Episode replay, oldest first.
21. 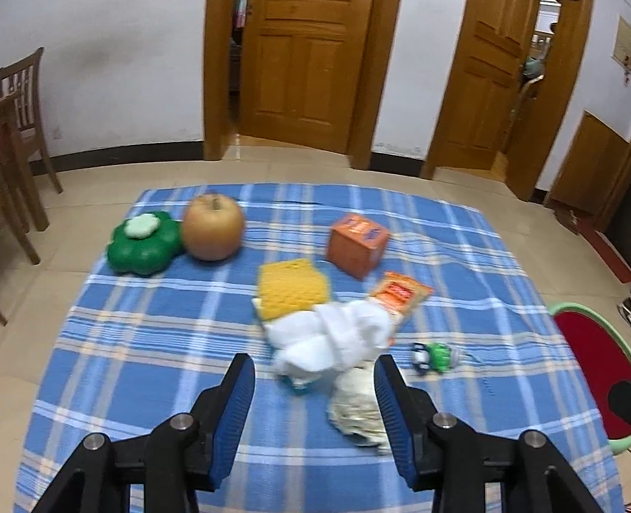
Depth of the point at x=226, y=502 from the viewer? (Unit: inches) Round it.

around 6 inches

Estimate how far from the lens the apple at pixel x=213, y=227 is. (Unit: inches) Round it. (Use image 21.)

around 11 inches

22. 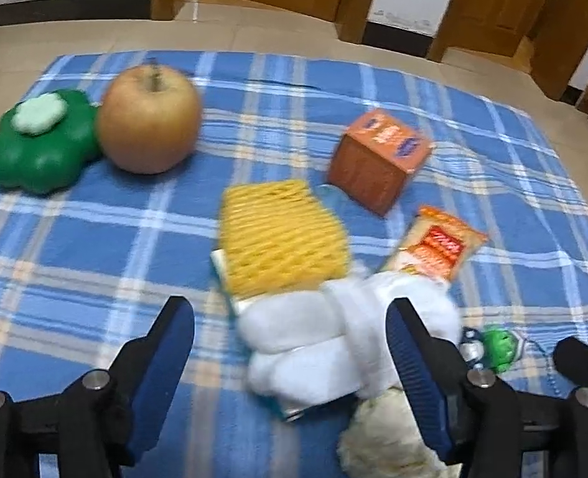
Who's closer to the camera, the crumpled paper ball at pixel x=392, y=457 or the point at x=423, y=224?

the crumpled paper ball at pixel x=392, y=457

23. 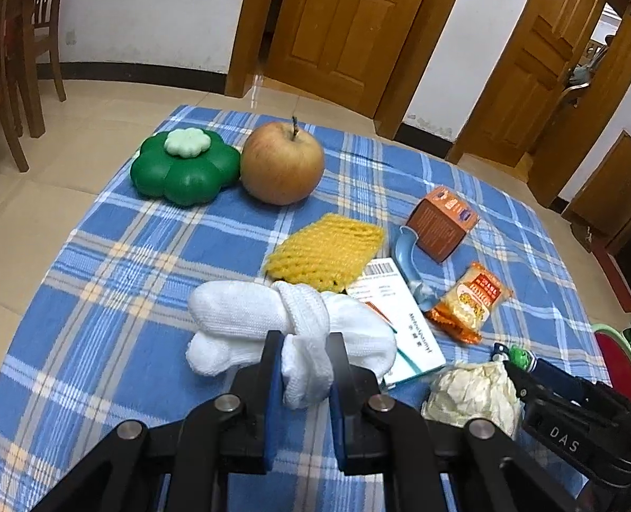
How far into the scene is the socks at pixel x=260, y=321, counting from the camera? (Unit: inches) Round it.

around 5 inches

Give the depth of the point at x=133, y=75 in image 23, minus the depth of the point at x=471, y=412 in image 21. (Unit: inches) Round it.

50 inches

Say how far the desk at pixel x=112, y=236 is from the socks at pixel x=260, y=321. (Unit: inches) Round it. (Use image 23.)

around 6 inches

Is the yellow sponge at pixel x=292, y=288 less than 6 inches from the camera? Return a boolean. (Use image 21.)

false

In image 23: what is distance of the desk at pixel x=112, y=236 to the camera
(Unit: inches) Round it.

around 8 inches

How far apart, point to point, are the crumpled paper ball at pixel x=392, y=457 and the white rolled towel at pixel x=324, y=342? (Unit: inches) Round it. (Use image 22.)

around 2 inches

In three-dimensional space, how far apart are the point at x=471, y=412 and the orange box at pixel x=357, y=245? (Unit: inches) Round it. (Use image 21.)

around 7 inches

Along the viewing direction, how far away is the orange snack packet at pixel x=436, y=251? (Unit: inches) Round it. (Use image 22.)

around 8 inches

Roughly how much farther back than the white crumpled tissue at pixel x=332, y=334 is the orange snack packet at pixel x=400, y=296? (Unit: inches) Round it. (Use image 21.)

around 3 inches

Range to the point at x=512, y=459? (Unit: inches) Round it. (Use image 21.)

around 2 inches

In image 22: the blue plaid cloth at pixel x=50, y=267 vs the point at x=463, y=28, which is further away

the point at x=463, y=28

